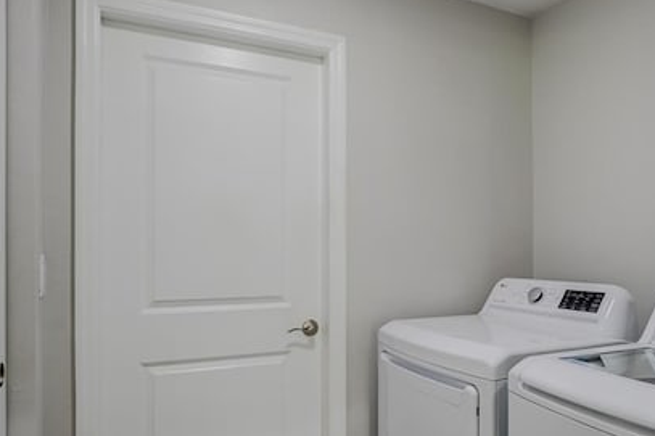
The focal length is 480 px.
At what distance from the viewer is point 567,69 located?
7.16 feet

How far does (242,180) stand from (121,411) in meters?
0.93

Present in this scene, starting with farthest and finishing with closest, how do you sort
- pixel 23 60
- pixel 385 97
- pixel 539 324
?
pixel 385 97
pixel 539 324
pixel 23 60

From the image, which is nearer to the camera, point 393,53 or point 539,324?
point 539,324

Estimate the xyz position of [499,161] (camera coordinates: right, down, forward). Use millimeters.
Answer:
(856, -277, 2292)

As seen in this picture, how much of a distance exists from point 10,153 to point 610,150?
2151mm

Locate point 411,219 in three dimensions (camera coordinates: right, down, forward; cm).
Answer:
(38, 1, 210)

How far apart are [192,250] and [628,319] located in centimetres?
159

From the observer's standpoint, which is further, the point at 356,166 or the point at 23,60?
the point at 356,166

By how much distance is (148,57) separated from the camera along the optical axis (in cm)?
185

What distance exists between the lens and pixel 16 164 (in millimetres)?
1445

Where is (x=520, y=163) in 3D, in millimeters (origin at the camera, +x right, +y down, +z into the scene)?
(983, -277, 2338)

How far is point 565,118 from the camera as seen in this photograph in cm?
218

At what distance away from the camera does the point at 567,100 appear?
2177mm

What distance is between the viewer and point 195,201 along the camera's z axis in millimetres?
1867

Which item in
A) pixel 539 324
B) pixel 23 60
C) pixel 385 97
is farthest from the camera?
pixel 385 97

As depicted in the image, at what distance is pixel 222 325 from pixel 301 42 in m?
1.15

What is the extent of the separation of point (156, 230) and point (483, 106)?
1.56 metres

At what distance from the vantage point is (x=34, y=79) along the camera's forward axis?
148 centimetres

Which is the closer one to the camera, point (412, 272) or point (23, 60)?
point (23, 60)

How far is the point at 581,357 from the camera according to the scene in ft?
4.03

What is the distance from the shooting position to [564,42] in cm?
221

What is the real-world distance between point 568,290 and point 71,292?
1.76 meters
